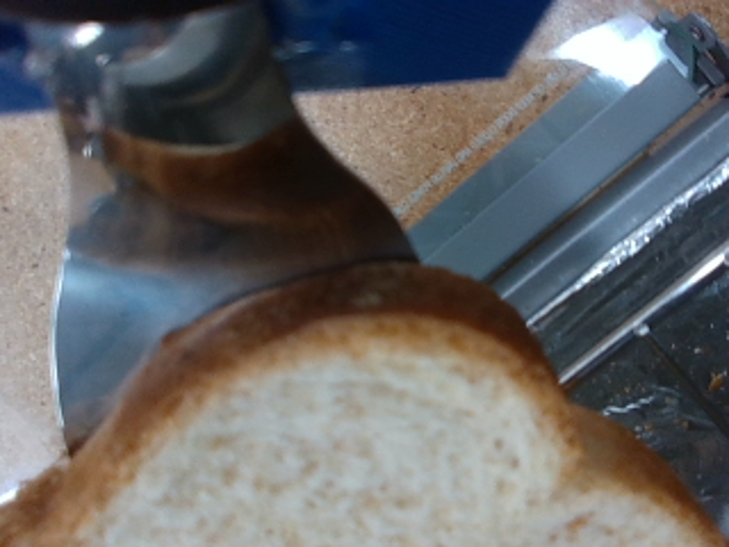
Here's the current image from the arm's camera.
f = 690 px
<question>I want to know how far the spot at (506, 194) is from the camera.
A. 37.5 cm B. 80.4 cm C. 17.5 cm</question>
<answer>C</answer>
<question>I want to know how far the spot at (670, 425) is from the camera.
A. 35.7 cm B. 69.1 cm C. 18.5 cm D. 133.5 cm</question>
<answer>C</answer>
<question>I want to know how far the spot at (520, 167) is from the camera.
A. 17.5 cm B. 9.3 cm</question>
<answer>A</answer>
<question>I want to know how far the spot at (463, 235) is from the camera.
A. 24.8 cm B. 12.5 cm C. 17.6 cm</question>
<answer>C</answer>
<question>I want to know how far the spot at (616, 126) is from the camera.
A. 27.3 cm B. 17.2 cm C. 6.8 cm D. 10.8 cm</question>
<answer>B</answer>
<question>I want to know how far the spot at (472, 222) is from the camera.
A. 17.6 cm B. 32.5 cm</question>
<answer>A</answer>
